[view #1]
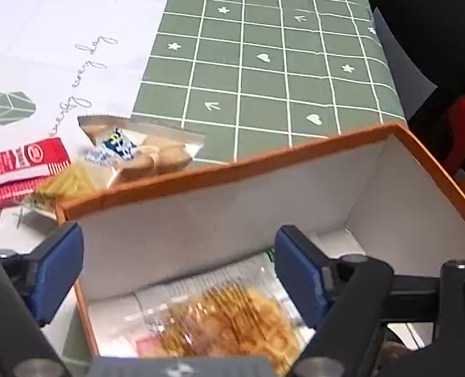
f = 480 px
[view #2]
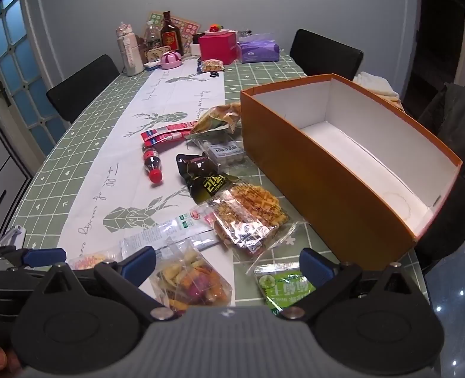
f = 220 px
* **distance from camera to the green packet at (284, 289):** 21.5 cm.
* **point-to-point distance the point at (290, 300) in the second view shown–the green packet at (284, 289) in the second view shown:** 1.5 cm.
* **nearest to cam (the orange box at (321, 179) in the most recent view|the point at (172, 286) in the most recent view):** The point at (172, 286) in the most recent view.
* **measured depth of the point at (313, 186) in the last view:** 24.6 cm.
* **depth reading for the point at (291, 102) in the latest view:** 36.7 cm.
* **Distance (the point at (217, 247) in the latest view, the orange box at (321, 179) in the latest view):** 15.0 cm.
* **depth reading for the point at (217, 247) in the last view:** 27.7 cm.
